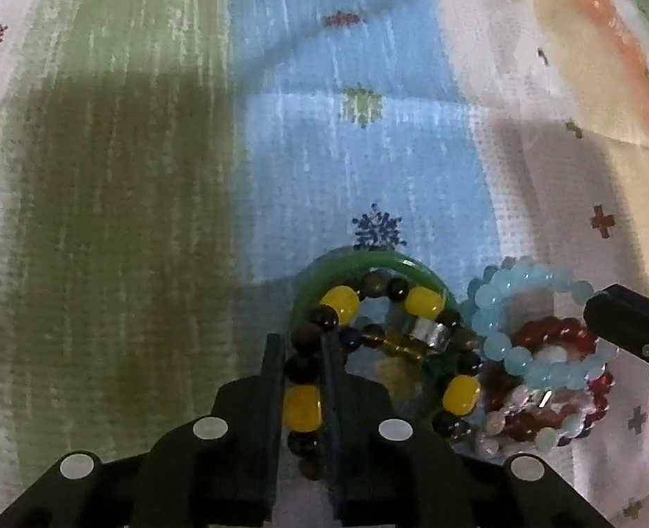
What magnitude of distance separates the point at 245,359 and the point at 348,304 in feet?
0.133

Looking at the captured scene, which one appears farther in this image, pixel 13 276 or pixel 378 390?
pixel 13 276

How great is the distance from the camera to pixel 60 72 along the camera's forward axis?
0.150 m

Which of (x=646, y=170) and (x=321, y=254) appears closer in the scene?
(x=321, y=254)

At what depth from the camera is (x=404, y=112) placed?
0.191 m

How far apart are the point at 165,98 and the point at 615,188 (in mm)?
261

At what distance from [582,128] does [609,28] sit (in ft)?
0.655

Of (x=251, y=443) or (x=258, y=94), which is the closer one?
(x=251, y=443)

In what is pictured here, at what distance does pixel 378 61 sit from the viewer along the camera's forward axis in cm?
19.6

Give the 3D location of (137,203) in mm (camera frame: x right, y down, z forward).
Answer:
(-69, -22, 148)

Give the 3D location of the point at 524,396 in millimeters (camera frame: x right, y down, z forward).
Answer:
(83, 55, 158)

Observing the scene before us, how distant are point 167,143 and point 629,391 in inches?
10.39

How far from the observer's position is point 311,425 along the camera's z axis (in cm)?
11.9

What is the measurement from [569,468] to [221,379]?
169 mm

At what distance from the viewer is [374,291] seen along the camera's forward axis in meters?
0.160

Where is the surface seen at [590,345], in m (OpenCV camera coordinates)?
(0.133, 0.042, 0.183)

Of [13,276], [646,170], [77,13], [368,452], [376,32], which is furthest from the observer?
[646,170]

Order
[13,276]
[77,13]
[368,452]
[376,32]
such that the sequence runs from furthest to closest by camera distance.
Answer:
[376,32]
[77,13]
[13,276]
[368,452]

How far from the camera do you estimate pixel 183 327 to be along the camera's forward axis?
0.142 meters

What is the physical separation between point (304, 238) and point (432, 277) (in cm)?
5.2

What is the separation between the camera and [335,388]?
0.311ft

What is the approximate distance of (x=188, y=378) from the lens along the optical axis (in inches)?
5.40

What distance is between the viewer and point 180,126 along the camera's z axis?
6.34 inches
